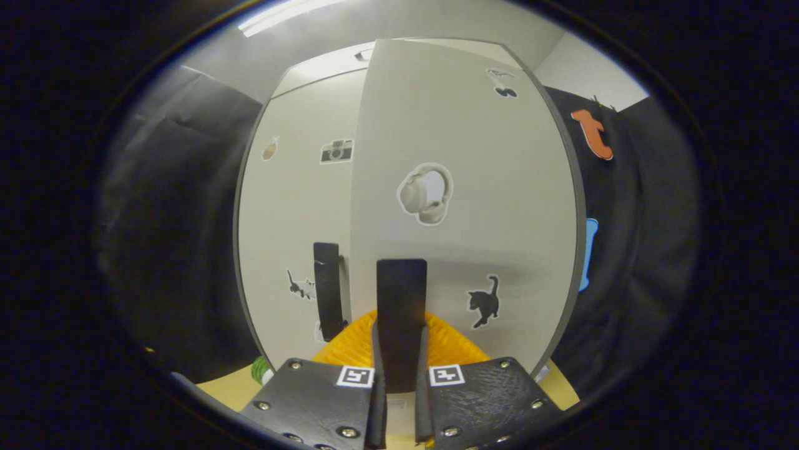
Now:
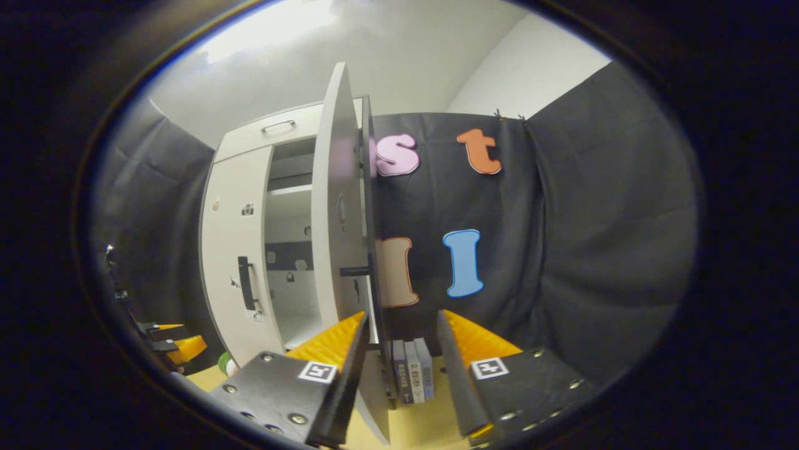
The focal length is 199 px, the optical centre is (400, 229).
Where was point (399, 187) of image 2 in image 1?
hidden
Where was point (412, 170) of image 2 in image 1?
hidden
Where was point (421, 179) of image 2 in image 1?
hidden
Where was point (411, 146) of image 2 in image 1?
hidden
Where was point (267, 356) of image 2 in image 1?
on the gripper
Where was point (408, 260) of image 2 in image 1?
hidden
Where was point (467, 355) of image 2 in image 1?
on the gripper
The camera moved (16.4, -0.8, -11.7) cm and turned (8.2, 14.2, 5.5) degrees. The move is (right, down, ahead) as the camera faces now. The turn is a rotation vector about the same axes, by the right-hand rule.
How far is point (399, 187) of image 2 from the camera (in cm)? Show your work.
Same point in image 1: hidden, so can't triangulate
Depth ~ 78.7 cm
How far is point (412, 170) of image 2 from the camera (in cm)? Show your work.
Same point in image 1: hidden, so can't triangulate
Depth ~ 79.5 cm
